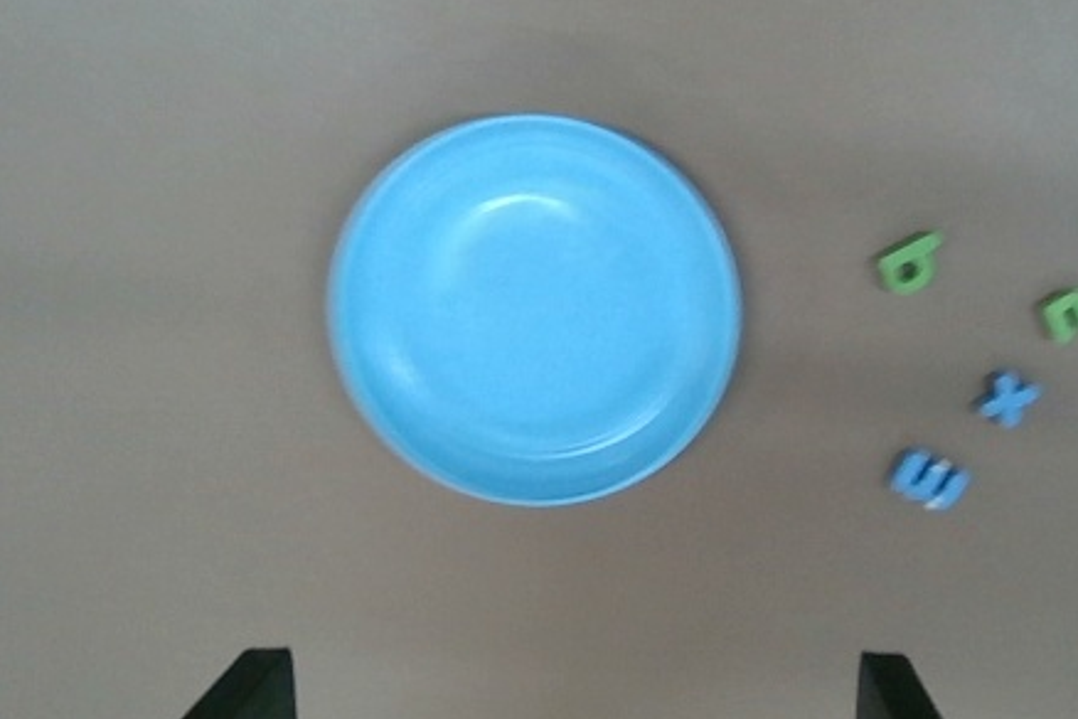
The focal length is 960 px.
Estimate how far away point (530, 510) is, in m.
0.531
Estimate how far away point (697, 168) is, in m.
0.481
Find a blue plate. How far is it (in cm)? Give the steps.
Location: (537, 299)
Opposite edges: (331, 310), (739, 310)
Apparent span = 739 - 331 = 408 px
Physical span ≈ 20.1 cm
Distance = focal length × physical span / apparent span = 960 × 20.1 / 408 = 47.3 cm
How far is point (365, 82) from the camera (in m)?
0.466
